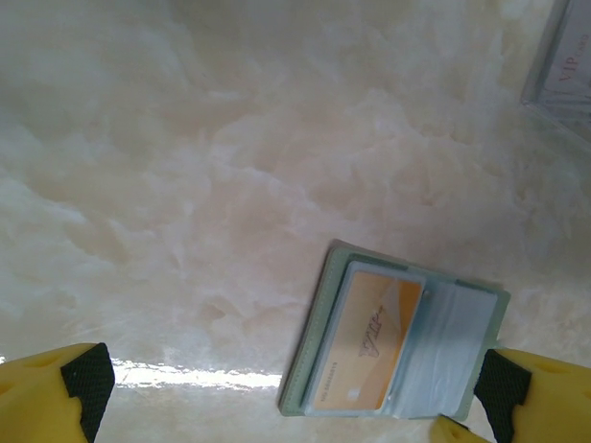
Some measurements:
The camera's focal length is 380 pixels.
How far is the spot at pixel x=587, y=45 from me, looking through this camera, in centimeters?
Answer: 23.9 centimeters.
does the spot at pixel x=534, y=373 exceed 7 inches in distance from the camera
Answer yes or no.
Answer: No.
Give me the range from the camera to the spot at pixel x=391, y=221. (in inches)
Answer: 9.0 inches.
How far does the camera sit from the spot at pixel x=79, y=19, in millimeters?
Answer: 150 millimeters.
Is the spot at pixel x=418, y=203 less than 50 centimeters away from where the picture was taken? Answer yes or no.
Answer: Yes.
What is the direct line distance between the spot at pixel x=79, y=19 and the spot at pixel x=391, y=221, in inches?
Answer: 7.2 inches.
